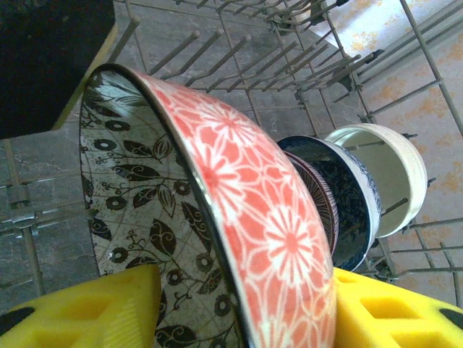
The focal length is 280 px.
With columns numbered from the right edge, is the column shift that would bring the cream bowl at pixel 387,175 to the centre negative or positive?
Positive
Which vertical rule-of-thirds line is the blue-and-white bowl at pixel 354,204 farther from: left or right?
Left
